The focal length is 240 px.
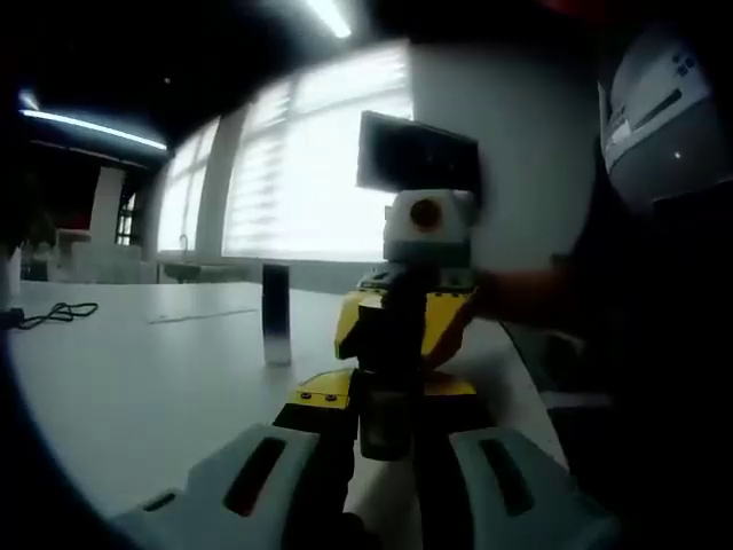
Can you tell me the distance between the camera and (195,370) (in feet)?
0.647

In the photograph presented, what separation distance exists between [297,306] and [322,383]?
62.1cm

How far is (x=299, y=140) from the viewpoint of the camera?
5.533 ft

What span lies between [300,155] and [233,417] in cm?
185.3

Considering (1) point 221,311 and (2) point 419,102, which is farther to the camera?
(2) point 419,102

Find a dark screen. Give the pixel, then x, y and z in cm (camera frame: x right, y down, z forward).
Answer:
(418, 155), at (19.7, -47.3, 98.0)

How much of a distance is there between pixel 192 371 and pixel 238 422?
0.363ft

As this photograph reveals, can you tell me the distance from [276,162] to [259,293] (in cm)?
137.8

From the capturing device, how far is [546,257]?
97.4cm

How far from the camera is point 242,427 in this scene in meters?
0.131

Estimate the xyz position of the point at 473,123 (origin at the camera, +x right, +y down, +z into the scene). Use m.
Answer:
(0.571, -0.801, 1.139)

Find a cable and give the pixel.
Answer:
(52, 312)

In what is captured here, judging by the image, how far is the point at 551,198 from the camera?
965 mm

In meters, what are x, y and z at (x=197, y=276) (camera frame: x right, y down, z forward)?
(-1.327, 0.101, 1.479)

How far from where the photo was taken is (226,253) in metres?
1.936

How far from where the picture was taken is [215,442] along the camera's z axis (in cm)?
10.4

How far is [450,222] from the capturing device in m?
0.188

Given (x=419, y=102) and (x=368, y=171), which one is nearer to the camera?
(x=368, y=171)

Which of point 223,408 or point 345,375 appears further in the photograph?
point 223,408

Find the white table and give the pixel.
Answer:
[138,390]
